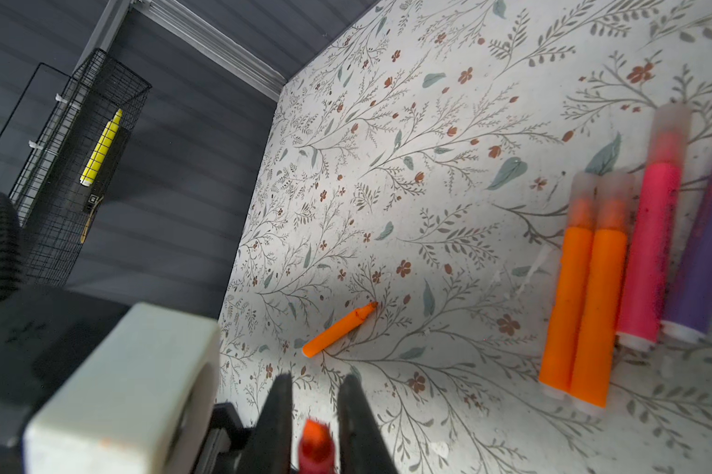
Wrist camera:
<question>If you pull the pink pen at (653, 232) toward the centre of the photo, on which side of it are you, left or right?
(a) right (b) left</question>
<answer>b</answer>
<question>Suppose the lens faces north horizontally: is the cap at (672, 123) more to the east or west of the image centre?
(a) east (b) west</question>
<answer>a</answer>
